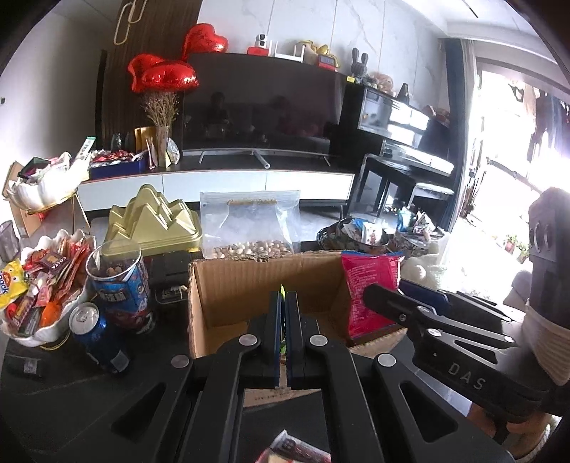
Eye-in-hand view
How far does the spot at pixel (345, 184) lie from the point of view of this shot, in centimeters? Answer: around 152.8 centimeters
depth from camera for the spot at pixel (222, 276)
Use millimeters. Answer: around 272 millimeters
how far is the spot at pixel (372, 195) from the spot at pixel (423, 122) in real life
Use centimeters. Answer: around 97.6 centimeters
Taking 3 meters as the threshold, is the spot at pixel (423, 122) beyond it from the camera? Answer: no
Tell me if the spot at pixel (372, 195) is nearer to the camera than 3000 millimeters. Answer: yes
